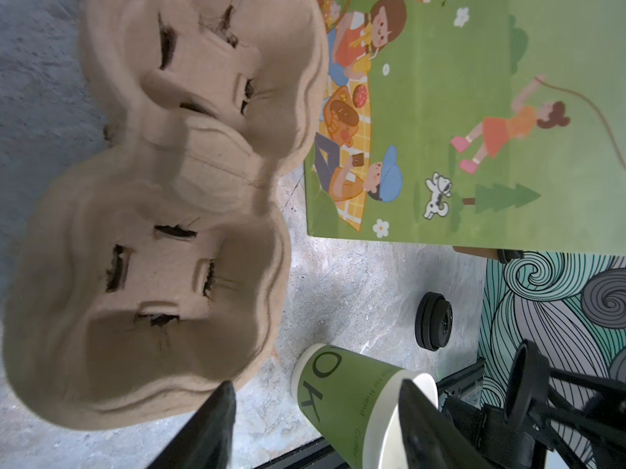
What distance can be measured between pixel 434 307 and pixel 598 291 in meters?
0.47

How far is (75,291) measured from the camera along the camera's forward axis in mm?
93

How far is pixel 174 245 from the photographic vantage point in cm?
14.9

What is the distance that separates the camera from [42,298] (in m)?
0.09

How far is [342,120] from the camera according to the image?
0.711 feet

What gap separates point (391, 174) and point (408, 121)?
33 mm

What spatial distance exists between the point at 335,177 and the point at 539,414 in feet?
0.92

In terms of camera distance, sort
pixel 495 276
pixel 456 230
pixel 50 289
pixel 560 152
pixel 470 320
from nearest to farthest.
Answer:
pixel 50 289 → pixel 560 152 → pixel 456 230 → pixel 470 320 → pixel 495 276

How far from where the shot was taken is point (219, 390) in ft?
0.28

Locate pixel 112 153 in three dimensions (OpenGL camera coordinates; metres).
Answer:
(-0.072, 0.027, -0.097)

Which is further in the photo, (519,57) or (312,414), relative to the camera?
(312,414)

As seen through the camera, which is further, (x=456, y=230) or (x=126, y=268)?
(x=456, y=230)

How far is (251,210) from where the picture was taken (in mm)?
143

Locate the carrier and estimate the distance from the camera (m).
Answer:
[142,284], 0.140 m

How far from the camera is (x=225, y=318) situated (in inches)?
6.12

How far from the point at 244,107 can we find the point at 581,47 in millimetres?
170

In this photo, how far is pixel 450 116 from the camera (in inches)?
6.23

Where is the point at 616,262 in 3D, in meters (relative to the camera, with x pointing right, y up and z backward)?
(0.663, -0.056, -0.562)
